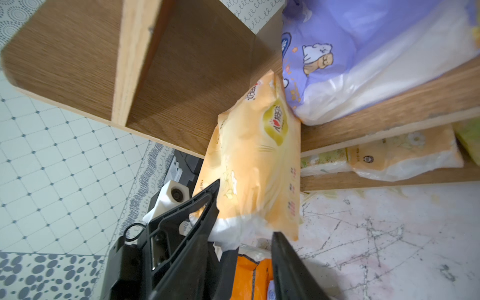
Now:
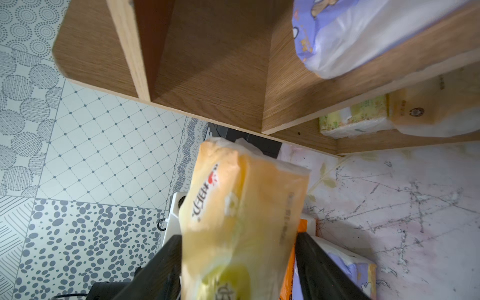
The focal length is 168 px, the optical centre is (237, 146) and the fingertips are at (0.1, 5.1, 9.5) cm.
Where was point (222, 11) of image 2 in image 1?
[208, 51]
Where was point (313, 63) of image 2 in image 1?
[303, 111]
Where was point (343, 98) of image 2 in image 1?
[324, 144]
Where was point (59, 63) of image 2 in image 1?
[8, 67]
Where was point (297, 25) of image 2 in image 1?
[288, 77]
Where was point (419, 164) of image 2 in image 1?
[371, 203]
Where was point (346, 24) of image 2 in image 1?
[337, 86]
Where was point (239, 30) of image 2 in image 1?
[222, 70]
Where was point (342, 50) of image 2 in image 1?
[334, 105]
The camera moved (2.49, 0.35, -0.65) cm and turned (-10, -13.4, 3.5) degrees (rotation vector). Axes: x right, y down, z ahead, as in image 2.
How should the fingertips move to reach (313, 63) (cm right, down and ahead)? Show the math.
Same point in image 1: (303, 111)
Lens distortion: small
With the camera's turn undone = (303, 111) rotated by (10, 13.4, -3.5) degrees = (356, 65)
Disparity in x = 356 − 313 = 43 px
Pixels from centre = 356 − 237 = 119 px
Depth = (focal length × move right − pixels from centre × move ahead) / disparity = (168 × 2.49 − 119 × (-0.65)) / 43 = (418.32 − (-77.35)) / 43 = 495.67 / 43 = 11.5 cm
Right of the camera ≈ 5.2 cm
Down from the camera ≈ -5.3 cm
Offset = (right, down, depth) − fingertips = (5.2, -5.3, 11.5) − (0.1, 5.1, 9.5) = (5.1, -10.4, 2.0) cm
Between the fingers? no
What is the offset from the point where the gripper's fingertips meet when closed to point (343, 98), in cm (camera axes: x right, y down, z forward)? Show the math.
Same point in image 1: (324, 144)
Lens distortion: small
With the camera's turn undone = (324, 144) rotated by (10, 13.4, -3.5) degrees = (384, 103)
Disparity in x = 384 − 343 = 41 px
Pixels from centre = 384 − 237 = 147 px
Depth = (focal length × move right − pixels from centre × move ahead) / disparity = (168 × 2.49 − 147 × (-0.65)) / 41 = (418.32 − (-95.55)) / 41 = 513.87 / 41 = 12.5 cm
Right of the camera ≈ 7.9 cm
Down from the camera ≈ -3.3 cm
Offset = (right, down, depth) − fingertips = (7.9, -3.3, 12.5) − (0.1, 5.1, 9.5) = (7.8, -8.4, 3.0) cm
Between the fingers? no
